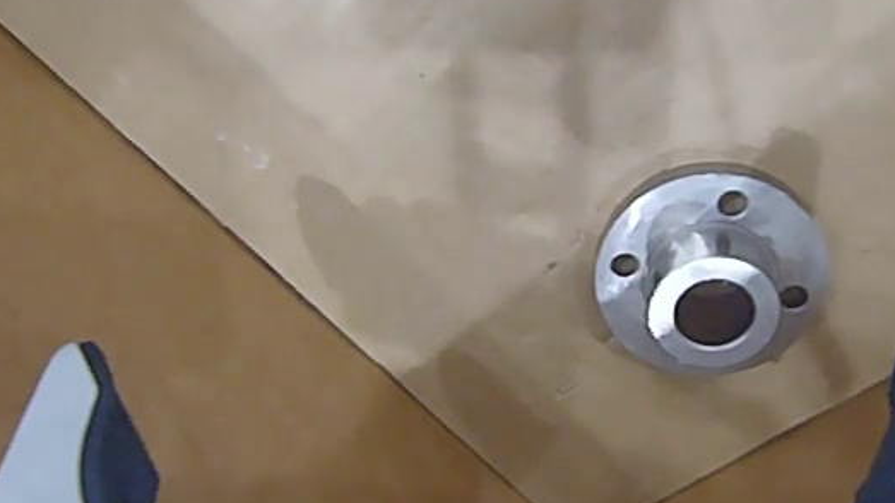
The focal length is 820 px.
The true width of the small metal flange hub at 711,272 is 2.2 inches.
